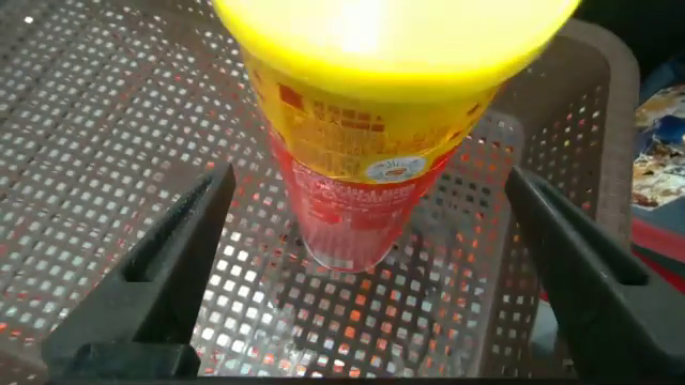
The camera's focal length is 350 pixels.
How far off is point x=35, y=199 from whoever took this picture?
10.7 inches.
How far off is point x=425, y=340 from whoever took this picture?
9.9 inches.
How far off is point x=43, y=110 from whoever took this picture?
11.2 inches.
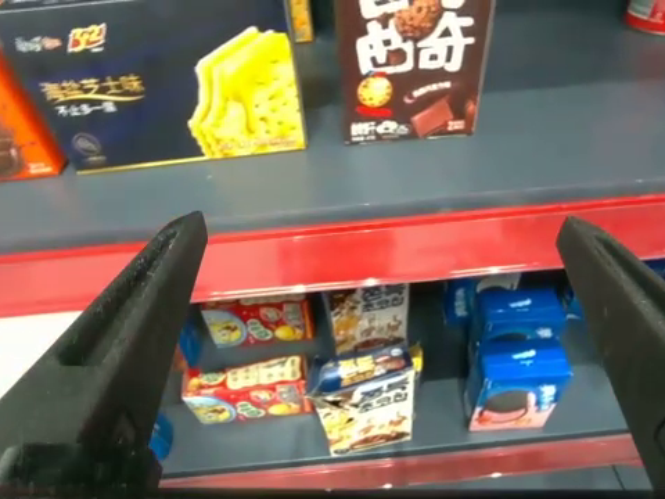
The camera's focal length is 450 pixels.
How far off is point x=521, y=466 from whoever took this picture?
22.9 inches.
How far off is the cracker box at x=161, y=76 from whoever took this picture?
10.6 inches.
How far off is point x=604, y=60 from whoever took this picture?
15.3 inches.
